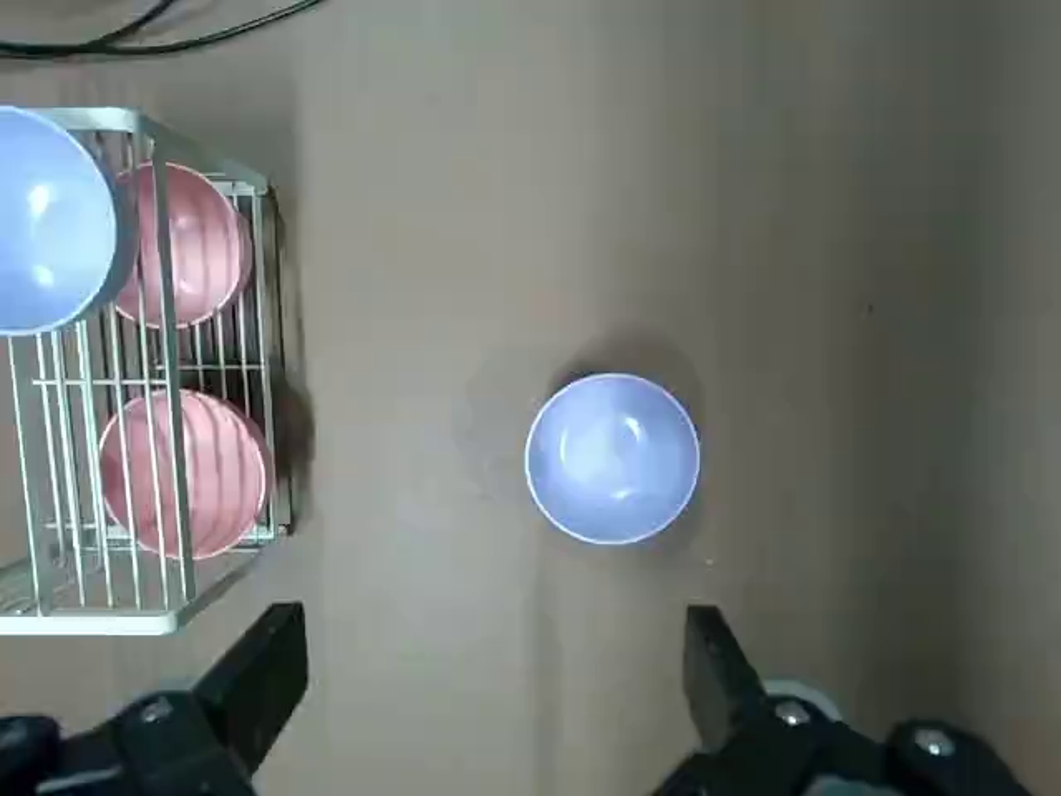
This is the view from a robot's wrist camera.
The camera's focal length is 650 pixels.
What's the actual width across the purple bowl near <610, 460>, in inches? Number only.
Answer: 5.4
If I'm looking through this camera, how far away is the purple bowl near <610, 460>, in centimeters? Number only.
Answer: 54.0
